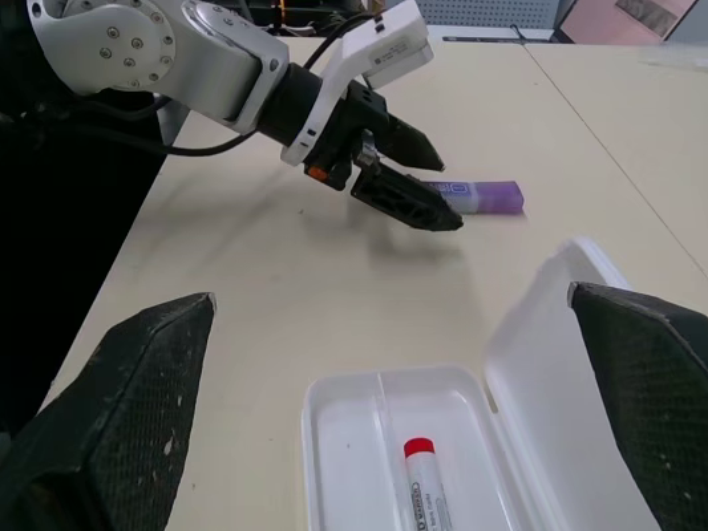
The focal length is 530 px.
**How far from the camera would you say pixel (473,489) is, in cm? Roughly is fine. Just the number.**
23

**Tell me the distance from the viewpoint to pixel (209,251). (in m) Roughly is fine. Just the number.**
0.34

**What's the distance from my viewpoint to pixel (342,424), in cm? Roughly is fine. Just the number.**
25

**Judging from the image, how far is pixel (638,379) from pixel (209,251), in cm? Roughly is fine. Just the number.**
29

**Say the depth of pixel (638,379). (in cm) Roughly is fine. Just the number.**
8

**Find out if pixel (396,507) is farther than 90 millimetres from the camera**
Yep

